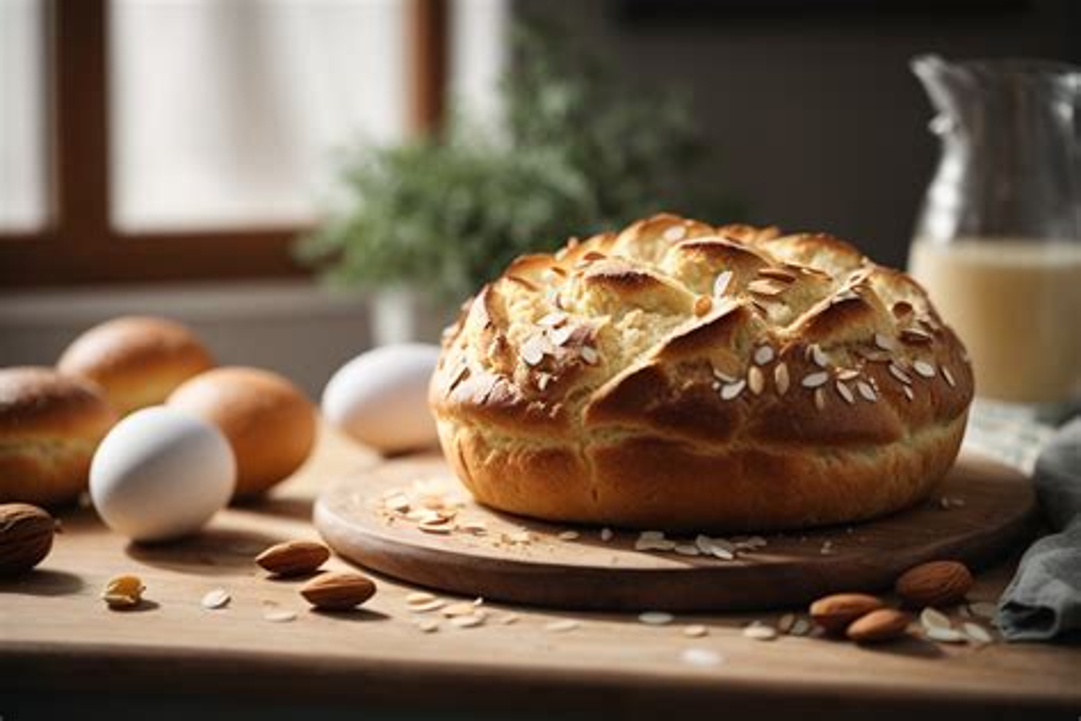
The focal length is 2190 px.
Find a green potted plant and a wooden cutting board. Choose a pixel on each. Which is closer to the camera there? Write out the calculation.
Green potted plant: at (509, 179), depth ≈ 128.2 cm
Wooden cutting board: at (664, 578), depth ≈ 68.9 cm
Compare the depths: 68.9 < 128.2
Closer: wooden cutting board
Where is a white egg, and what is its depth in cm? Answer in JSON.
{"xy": [160, 475], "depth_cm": 75.4}
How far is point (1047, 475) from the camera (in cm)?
78.5
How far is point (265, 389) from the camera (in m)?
0.83
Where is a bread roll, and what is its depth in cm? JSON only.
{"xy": [703, 384], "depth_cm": 71.3}
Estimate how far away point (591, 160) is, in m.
1.32
